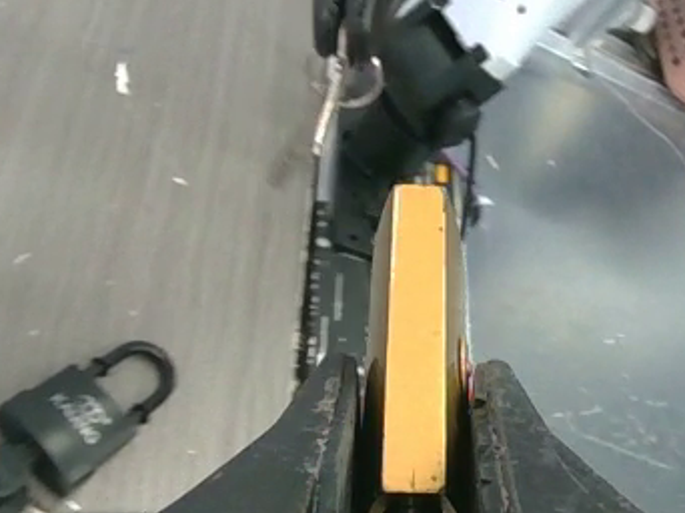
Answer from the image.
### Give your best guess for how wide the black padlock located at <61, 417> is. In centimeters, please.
5.1 centimeters

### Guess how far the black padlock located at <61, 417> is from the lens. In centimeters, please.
44.4 centimeters

